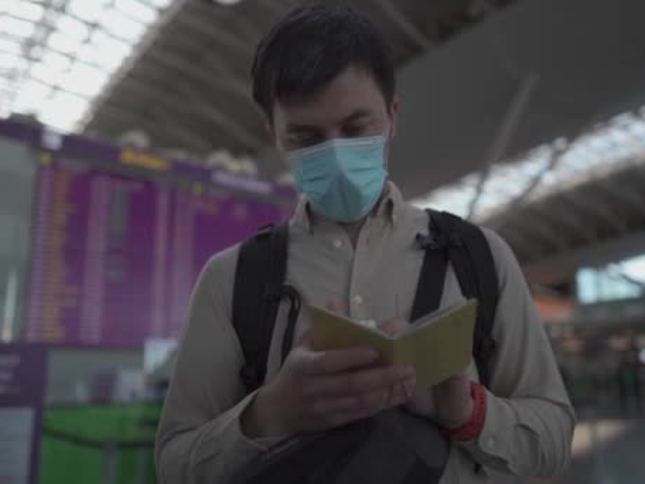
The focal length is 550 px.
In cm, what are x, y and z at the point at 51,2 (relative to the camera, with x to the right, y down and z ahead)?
(-717, -636, 1491)

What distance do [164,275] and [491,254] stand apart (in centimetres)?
557

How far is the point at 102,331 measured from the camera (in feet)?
18.9

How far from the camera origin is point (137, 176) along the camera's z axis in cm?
647

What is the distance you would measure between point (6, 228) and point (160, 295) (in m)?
1.64

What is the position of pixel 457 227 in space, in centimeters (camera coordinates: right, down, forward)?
(32, -3, 127)

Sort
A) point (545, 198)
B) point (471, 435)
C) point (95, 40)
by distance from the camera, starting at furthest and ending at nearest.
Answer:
1. point (545, 198)
2. point (95, 40)
3. point (471, 435)

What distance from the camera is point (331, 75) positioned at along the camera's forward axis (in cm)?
111

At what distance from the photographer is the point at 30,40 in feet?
55.6

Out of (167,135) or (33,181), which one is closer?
(33,181)

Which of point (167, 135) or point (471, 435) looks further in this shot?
point (167, 135)

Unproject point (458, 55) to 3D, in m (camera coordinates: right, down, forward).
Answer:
(2.86, -3.89, 11.35)

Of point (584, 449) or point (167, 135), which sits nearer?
point (584, 449)

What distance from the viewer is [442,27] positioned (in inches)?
500

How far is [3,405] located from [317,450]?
280cm

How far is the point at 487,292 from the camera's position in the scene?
1.20 metres

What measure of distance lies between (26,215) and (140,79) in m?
13.8

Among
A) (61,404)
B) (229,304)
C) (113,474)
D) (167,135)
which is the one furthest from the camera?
(167,135)

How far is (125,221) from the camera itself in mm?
6219

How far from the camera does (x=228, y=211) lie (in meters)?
7.19

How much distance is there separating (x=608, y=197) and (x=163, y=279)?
31809mm

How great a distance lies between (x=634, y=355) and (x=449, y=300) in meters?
24.1

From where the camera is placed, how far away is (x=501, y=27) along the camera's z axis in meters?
9.88
